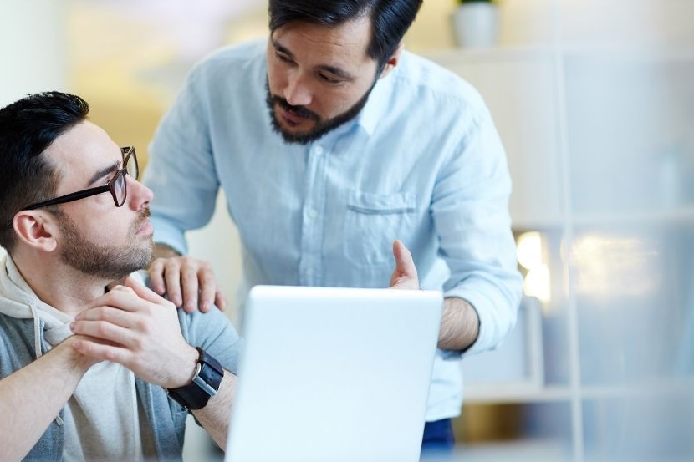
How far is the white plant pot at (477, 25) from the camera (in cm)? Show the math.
Opposite edges: (450, 21), (499, 21)
Physical span: about 13.6 cm
Span in the image = 499 - 450 = 49 px
Focal length: about 980 px
Depth = focal length * physical span / span in the image = 980 * 13.6 / 49 = 272.0 cm
